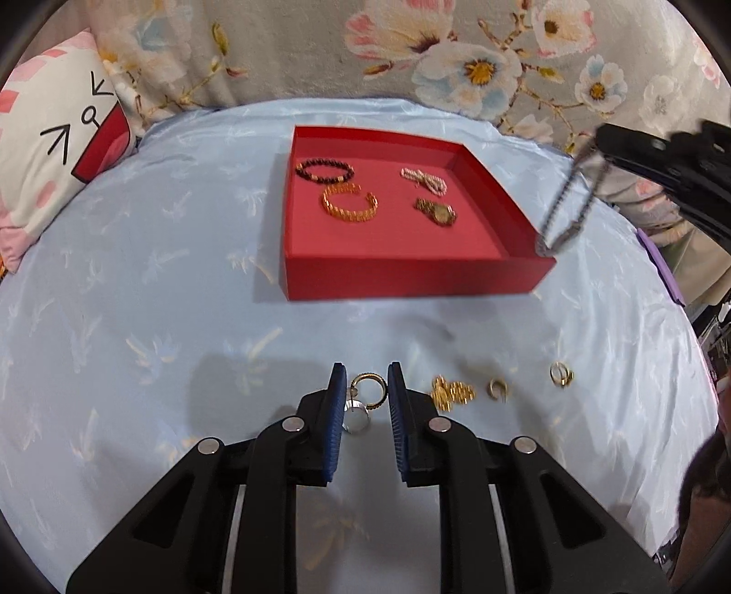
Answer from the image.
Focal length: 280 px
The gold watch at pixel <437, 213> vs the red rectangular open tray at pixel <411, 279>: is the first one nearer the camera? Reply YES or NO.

NO

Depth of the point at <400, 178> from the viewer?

34.4 cm

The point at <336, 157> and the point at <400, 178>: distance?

9.1 cm

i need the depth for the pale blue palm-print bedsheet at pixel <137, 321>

16.9 cm

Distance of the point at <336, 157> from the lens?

34.8 cm

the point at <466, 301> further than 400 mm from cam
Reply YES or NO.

NO

